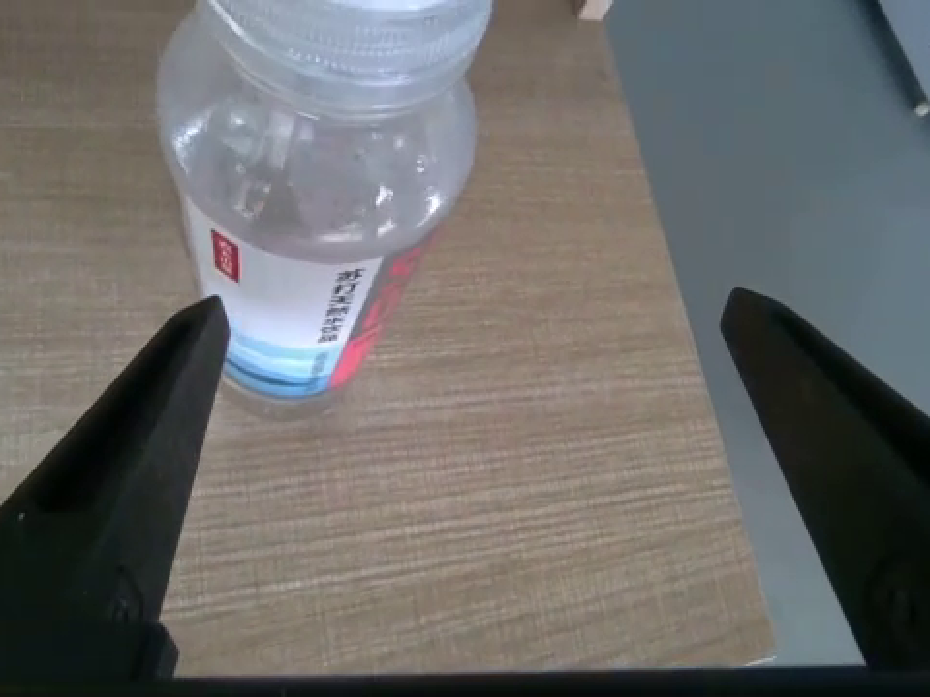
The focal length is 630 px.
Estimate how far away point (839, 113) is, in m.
1.572
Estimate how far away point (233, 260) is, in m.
0.113
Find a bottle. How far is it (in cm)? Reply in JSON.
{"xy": [312, 231], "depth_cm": 10.2}
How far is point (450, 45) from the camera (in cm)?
8.3
